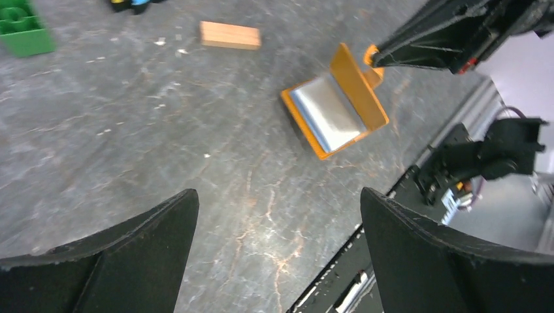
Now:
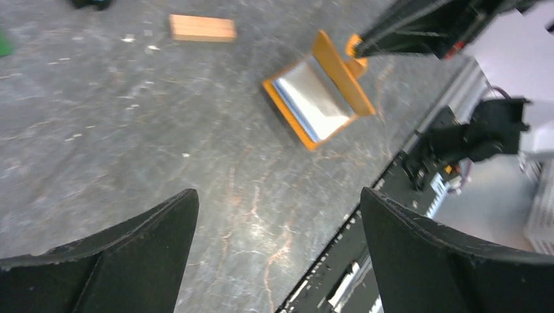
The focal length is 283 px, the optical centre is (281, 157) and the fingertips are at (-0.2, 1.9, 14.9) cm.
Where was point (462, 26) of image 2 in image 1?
[476, 43]
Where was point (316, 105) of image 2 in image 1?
[329, 118]
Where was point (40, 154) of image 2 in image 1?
[73, 146]
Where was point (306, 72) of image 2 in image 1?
[323, 84]
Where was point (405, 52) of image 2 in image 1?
[420, 65]
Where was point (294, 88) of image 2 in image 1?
[309, 99]
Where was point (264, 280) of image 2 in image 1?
[274, 283]
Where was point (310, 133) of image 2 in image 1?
[322, 144]
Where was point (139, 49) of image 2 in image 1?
[169, 52]
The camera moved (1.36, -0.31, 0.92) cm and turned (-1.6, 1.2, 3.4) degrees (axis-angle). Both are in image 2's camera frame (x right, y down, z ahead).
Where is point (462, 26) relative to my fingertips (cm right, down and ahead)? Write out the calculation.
Match in image 1: (476, 43)
Lens distortion: small
Without the rotation = (476, 43) rotated by (1.6, -1.2, -3.4) degrees = (462, 24)
Disparity in y = 24 - 26 = -2 px, too small to triangulate
Estimated depth ~ 23.7 cm
Right of the camera ~ 15.4 cm
Down from the camera ~ -11.1 cm
From the fingertips = (right, down, depth) - fingertips = (15.4, -11.1, 23.7) - (-0.2, 1.9, 14.9) = (15.6, -13.0, 8.8) cm
Would closing now pinch that exact spot? no
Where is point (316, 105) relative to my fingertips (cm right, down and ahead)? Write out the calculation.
Match in image 1: (329, 118)
Lens distortion: small
Without the rotation = (329, 118) rotated by (1.6, -1.2, -3.4) degrees = (320, 107)
Disparity in x = 320 - 316 = 4 px, too small to triangulate
Estimated depth ~ 36.2 cm
Right of the camera = (x - centre x) * depth / focal length = (316 - 281) * 36.2 / 283 = 4.5 cm
Down from the camera = (y - centre y) * depth / focal length = (105 - 157) * 36.2 / 283 = -6.7 cm
From the fingertips = (right, down, depth) - fingertips = (4.5, -6.7, 36.2) - (-0.2, 1.9, 14.9) = (4.7, -8.6, 21.3) cm
Would closing now pinch that exact spot? no
